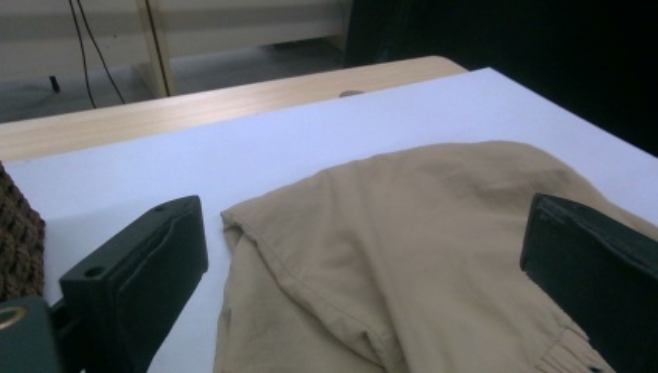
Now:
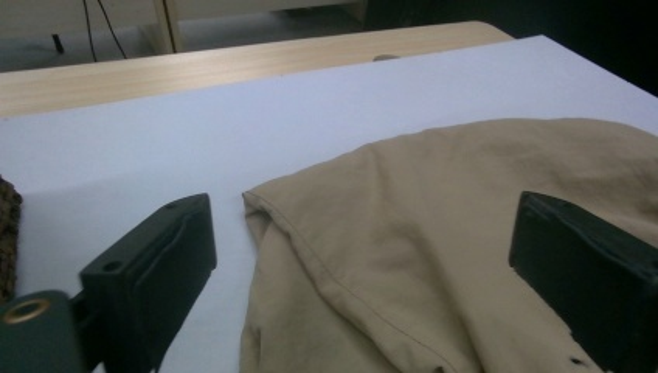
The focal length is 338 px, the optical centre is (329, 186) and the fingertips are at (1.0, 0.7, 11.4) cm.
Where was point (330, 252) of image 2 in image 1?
[288, 254]
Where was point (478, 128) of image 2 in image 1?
[417, 152]
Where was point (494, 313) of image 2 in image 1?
[411, 293]
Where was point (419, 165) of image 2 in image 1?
[367, 184]
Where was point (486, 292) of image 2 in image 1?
[407, 279]
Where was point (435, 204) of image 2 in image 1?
[376, 215]
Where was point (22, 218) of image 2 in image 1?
[45, 238]
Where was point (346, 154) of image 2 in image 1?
[306, 178]
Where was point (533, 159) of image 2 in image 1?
[458, 175]
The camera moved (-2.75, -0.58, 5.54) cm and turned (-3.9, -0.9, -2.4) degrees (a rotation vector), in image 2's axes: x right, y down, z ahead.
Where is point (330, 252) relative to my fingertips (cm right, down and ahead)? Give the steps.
Same point in image 1: (288, 254)
Lens distortion: small
Without the rotation = (288, 254) rotated by (3.9, 0.9, 2.4) degrees = (292, 229)
Shift in x = 292 - 330 = -38 px
Pixels from centre = 292 - 329 = -37 px
Depth = (focal length × move right - pixels from centre × move ahead) / shift = (338 × (-2.75) - (-37) × 5.54) / (-38) = (-929.5 - (-204.98)) / (-38) = -724.52 / (-38) = 19.1 cm
Right of the camera = (x - centre x) × depth / focal length = (330 - 329) × 19.1 / 338 = 0.1 cm
Down from the camera = (y - centre y) × depth / focal length = (252 - 186) × 19.1 / 338 = 3.7 cm
Offset = (right, down, depth) - fingertips = (0.1, 3.7, 19.1) - (1.0, 0.7, 11.4) = (-0.9, 3.0, 7.7) cm
Between the fingers? no
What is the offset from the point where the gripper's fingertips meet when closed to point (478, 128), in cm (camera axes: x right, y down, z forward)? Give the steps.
Same point in image 1: (417, 152)
Lens distortion: small
Without the rotation = (417, 152) rotated by (3.9, 0.9, 2.4) degrees = (425, 132)
Shift in x = 425 - 478 = -53 px
Pixels from centre = 425 - 329 = 96 px
Depth = (focal length × move right - pixels from centre × move ahead) / shift = (338 × (-2.75) - 96 × 5.54) / (-53) = (-929.5 - 531.84) / (-53) = -1461.34 / (-53) = 27.6 cm
Right of the camera = (x - centre x) × depth / focal length = (478 - 329) × 27.6 / 338 = 12.2 cm
Down from the camera = (y - centre y) × depth / focal length = (128 - 186) × 27.6 / 338 = -4.7 cm
Offset = (right, down, depth) - fingertips = (12.2, -4.7, 27.6) - (1.0, 0.7, 11.4) = (11.2, -5.4, 16.2) cm
Between the fingers? no
